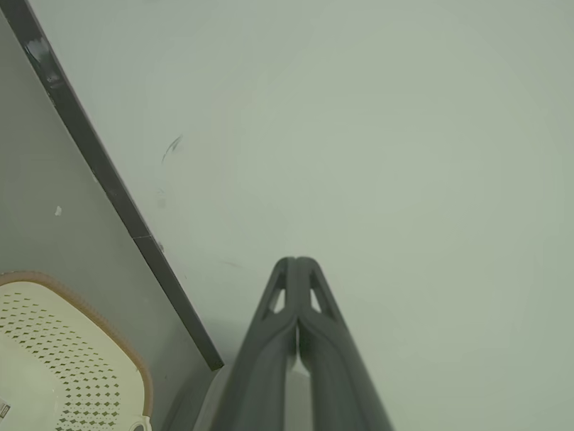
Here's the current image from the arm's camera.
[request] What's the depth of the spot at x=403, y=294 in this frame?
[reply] Approximately 65.5 centimeters.
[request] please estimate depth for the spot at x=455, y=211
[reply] Approximately 54.7 centimeters.
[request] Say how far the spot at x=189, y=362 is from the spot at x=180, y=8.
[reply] Approximately 71.3 centimeters.
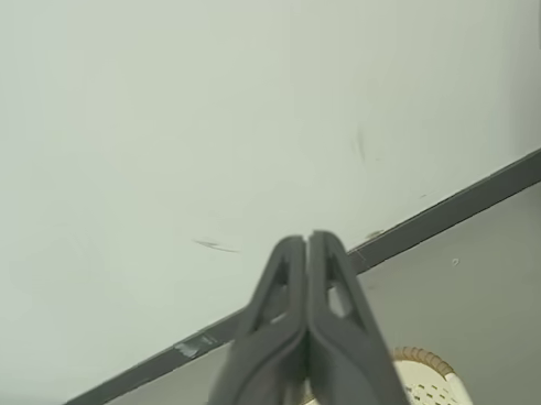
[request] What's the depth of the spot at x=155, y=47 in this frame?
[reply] Approximately 56.8 centimeters.
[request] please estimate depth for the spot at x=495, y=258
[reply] Approximately 64.3 centimeters.
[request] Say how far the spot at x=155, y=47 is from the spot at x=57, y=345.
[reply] Approximately 57.0 centimeters.
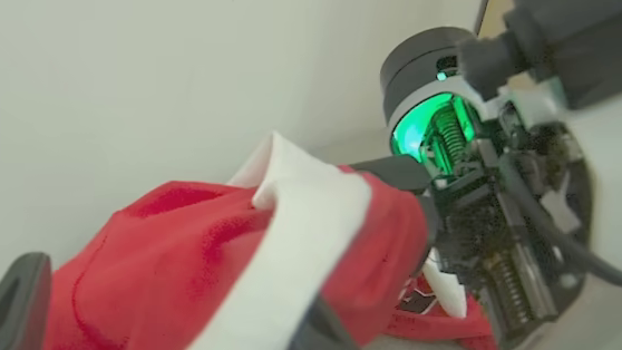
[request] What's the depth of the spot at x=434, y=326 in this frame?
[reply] Approximately 47.4 centimeters.
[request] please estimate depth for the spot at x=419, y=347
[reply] Approximately 48.1 centimeters.
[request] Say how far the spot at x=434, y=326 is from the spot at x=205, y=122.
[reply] Approximately 46.0 centimeters.
